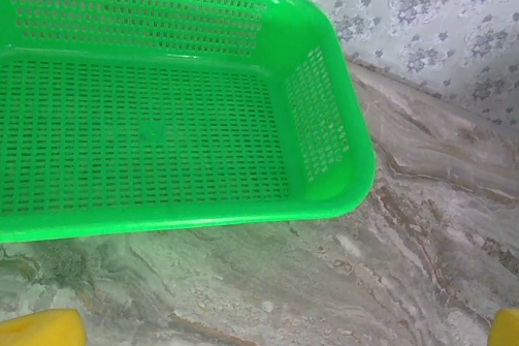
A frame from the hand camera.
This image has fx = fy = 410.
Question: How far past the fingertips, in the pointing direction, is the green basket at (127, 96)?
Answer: 34.9 cm

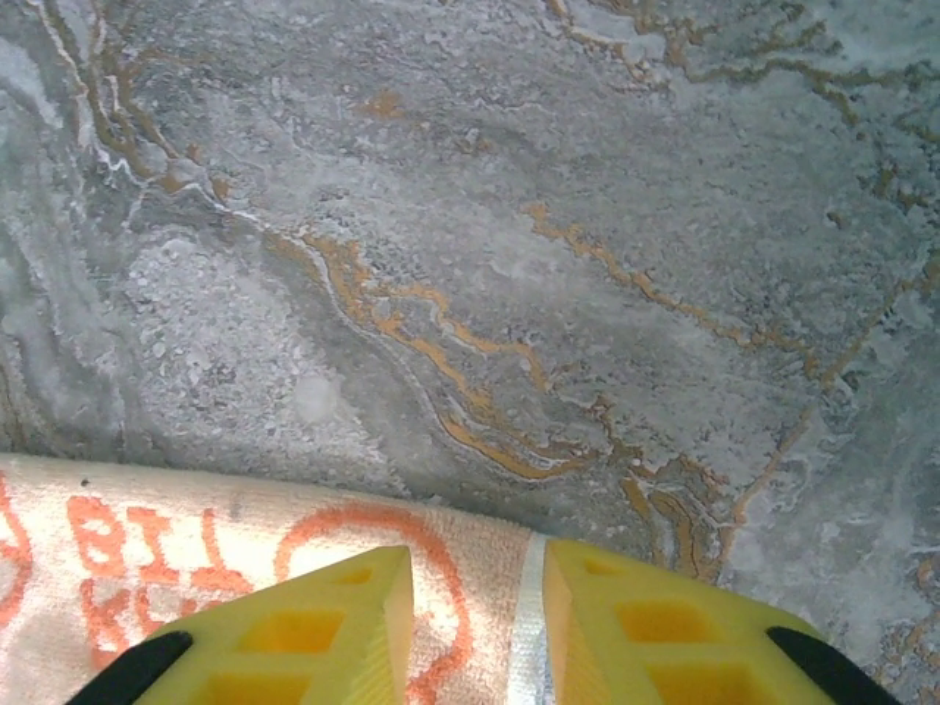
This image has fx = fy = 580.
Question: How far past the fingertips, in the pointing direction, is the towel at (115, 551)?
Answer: 4.2 cm

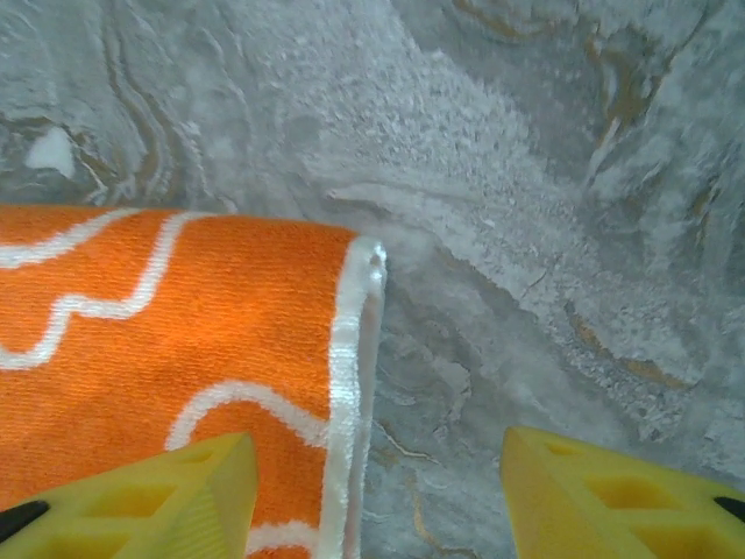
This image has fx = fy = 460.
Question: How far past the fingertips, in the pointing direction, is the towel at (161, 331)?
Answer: 4.3 cm

